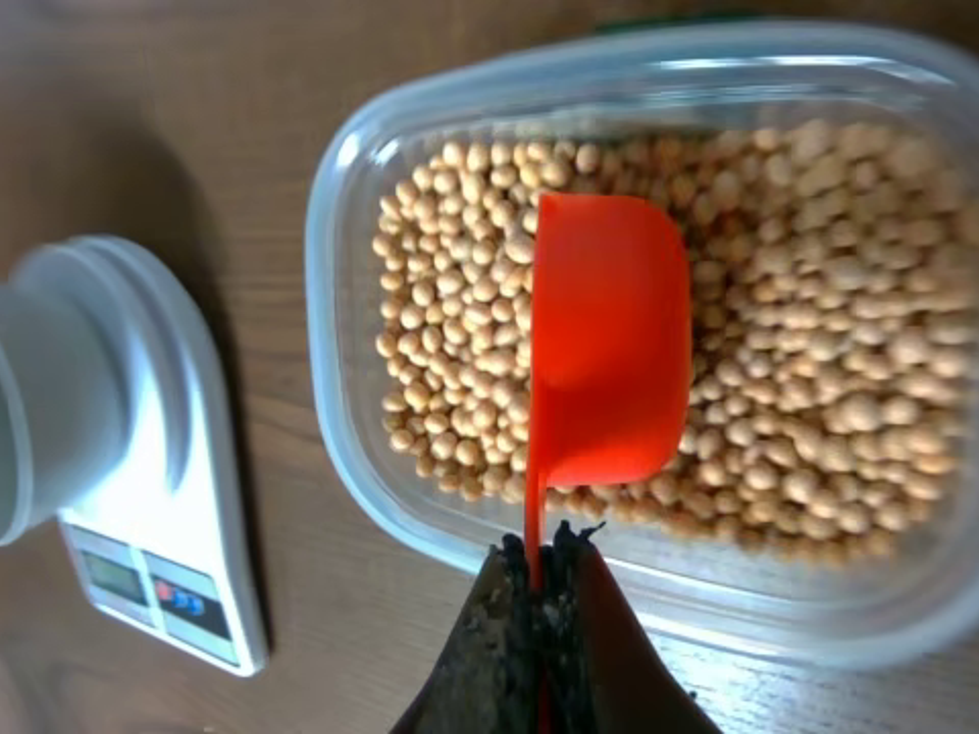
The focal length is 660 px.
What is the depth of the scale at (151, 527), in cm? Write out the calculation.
True span ≈ 22.2 cm
Opposite edges: (98, 238), (180, 648)
Span in pixels = √((180 - 98)² + (648 - 238)²) = 418 px
Distance from the camera = focal length × true span / span in pixels = 660 × 22.2 / 418 = 35.1 cm
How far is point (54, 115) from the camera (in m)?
0.354
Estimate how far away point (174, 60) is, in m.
0.296
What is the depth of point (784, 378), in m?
0.140
